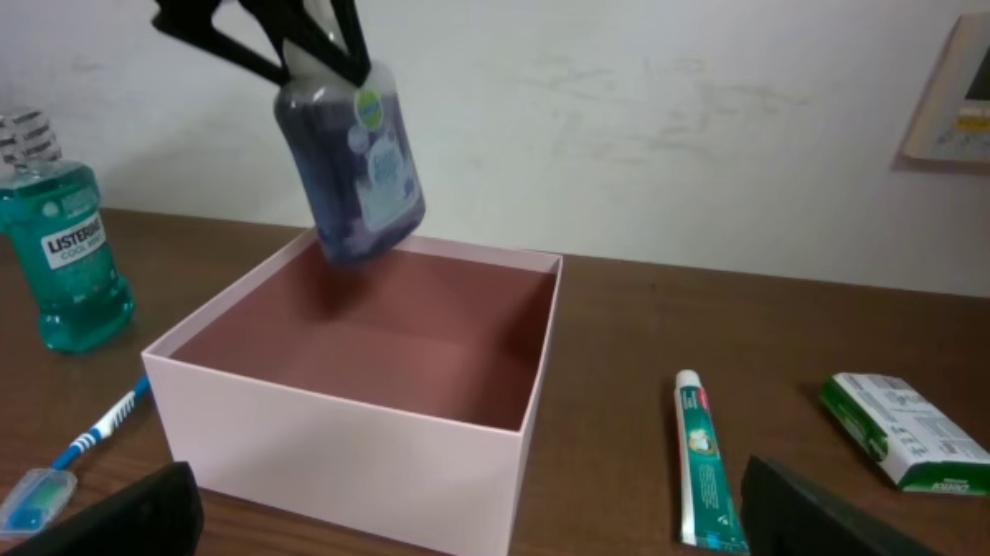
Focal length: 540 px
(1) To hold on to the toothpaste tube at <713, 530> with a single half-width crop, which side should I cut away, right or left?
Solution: Left
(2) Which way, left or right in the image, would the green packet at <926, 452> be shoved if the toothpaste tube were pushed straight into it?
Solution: Right
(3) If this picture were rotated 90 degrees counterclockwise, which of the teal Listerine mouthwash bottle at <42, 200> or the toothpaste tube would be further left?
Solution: The teal Listerine mouthwash bottle
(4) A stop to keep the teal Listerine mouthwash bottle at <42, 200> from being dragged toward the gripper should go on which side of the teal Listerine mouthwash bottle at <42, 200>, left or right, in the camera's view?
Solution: Right
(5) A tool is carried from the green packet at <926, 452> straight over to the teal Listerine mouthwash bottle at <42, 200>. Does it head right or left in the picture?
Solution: Left
